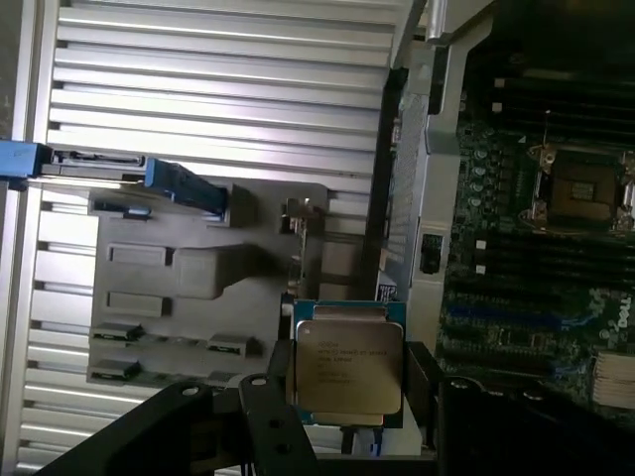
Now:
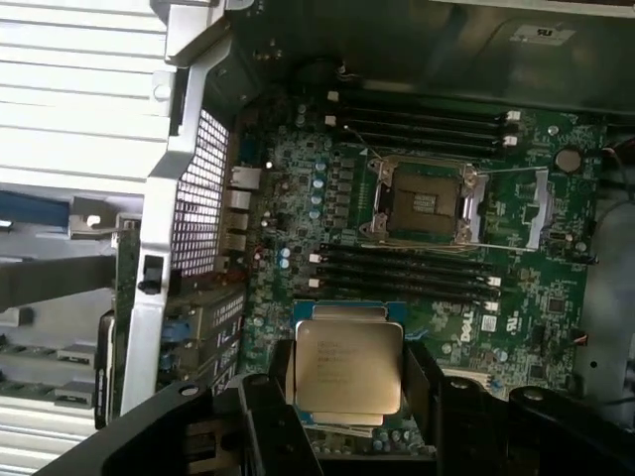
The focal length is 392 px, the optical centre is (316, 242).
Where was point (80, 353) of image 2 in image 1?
[229, 343]
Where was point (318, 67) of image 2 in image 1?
[493, 54]
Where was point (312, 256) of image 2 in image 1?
[479, 242]
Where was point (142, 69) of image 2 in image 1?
[286, 54]
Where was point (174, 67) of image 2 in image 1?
[434, 46]
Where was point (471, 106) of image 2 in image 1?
[631, 94]
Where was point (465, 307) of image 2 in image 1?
[623, 293]
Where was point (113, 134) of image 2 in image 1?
[254, 120]
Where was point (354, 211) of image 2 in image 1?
[513, 199]
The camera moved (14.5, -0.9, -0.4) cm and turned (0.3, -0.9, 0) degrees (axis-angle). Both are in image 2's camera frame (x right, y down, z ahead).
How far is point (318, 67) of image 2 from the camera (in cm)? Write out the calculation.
Same point in image 1: (493, 54)
Lens distortion: small
With the camera's turn undone = (493, 54) rotated by (-0.3, 0.9, 0) degrees = (500, 55)
Disparity in x = 500 − 318 = 182 px
Pixels from centre = 500 − 316 = 184 px
Depth = (focal length × move right − pixels from centre × move ahead) ÷ disparity = (392 × 14.5 − 184 × (-0.4)) ÷ 182 = (5684 − (-73.6)) ÷ 182 = 5757.6 ÷ 182 = 31.6 cm
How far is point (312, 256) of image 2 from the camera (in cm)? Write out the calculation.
Same point in image 1: (479, 242)
Lens distortion: small
With the camera's turn undone = (479, 242) rotated by (-0.3, 0.9, 0) degrees = (486, 244)
Disparity in x = 486 − 312 = 174 px
Pixels from centre = 486 − 316 = 170 px
Depth = (focal length × move right − pixels from centre × move ahead) ÷ disparity = (392 × 14.5 − 170 × (-0.4)) ÷ 174 = (5684 − (-68)) ÷ 174 = 5752 ÷ 174 = 33.1 cm
